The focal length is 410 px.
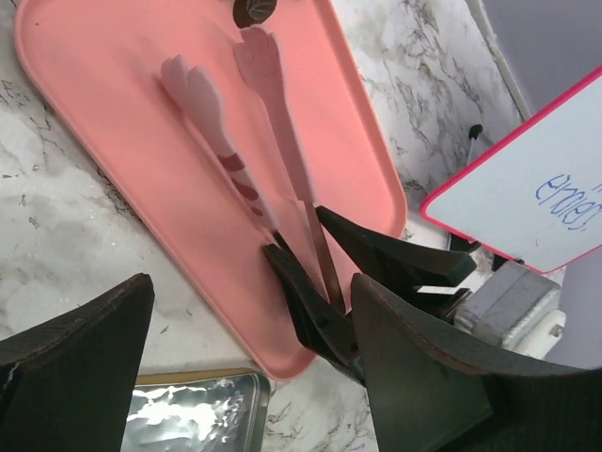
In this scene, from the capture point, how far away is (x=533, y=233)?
21.23 inches

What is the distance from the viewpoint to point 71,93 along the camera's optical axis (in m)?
0.205

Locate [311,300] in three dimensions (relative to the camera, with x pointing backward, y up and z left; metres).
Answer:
(-0.266, -0.049, -0.006)

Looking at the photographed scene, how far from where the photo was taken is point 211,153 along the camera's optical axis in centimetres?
26.7

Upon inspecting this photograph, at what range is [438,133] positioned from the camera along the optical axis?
478 mm

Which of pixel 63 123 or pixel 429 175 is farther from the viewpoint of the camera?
pixel 429 175

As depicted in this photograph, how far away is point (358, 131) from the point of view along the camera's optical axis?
372 millimetres

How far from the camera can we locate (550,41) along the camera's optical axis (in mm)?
557

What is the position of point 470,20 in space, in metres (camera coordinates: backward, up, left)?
(-0.510, 0.249, -0.205)

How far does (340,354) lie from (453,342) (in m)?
0.157

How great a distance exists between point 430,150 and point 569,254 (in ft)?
1.118

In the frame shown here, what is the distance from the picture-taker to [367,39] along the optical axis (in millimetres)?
375

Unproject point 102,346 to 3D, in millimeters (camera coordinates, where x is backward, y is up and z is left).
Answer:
(-99, -30, 50)

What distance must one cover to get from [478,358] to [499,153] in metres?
0.342

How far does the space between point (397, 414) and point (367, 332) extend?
31mm

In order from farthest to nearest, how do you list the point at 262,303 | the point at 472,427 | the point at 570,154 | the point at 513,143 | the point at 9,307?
the point at 570,154 > the point at 513,143 > the point at 262,303 > the point at 9,307 > the point at 472,427

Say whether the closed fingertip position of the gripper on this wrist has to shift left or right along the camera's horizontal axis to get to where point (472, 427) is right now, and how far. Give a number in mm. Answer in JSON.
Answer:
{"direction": "right", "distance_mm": 45}

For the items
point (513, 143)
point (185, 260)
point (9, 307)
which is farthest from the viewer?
point (513, 143)

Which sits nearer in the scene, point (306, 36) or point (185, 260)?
point (185, 260)

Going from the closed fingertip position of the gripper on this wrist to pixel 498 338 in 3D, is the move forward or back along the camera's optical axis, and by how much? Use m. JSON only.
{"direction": "forward", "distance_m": 0.022}

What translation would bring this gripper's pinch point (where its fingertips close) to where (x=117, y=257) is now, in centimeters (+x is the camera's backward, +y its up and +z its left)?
(-8.3, 0.2, 8.9)

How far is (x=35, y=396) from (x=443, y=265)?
21.6 centimetres

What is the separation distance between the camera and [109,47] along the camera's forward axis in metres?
0.216

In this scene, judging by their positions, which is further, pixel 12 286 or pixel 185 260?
pixel 185 260

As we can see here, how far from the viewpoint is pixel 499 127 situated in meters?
0.596

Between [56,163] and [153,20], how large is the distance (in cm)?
10.1

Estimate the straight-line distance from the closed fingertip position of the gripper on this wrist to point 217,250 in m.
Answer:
0.135
